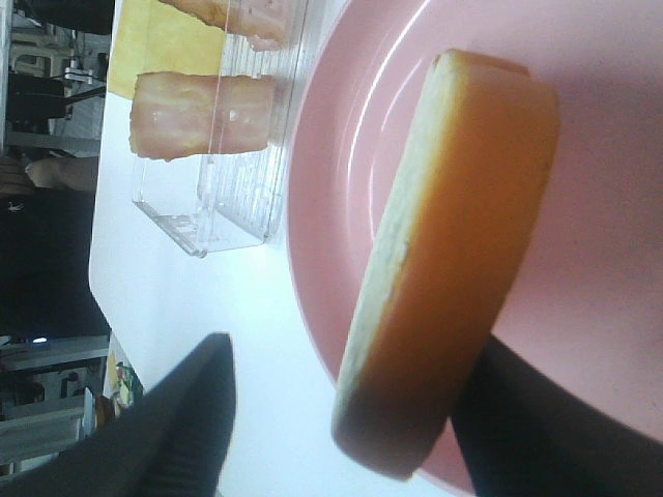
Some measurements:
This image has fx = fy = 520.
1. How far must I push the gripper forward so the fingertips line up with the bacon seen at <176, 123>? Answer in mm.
174
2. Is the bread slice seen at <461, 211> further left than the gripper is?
No
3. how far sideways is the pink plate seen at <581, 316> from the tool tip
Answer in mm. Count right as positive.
+82
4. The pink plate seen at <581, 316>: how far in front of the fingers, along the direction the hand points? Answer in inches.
1.8
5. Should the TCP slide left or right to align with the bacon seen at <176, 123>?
left
